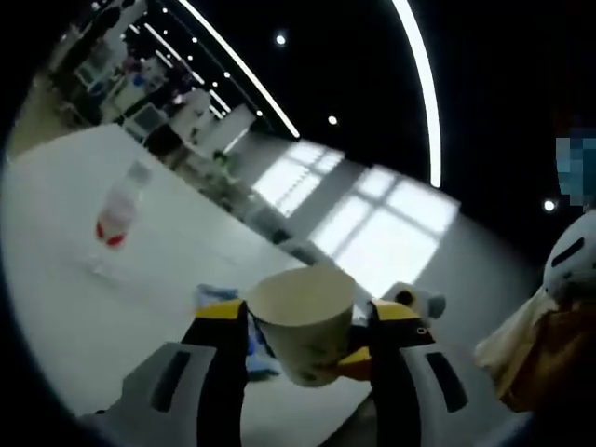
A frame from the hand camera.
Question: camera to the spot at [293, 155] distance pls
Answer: Estimated at 458 centimeters.

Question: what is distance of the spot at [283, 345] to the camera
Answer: Around 9 centimeters.

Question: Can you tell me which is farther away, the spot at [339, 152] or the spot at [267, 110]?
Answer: The more distant is the spot at [267, 110].

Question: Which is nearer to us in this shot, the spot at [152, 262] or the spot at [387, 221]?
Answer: The spot at [152, 262] is in front.

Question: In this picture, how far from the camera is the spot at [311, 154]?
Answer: The spot at [311, 154] sits about 428 centimeters away.

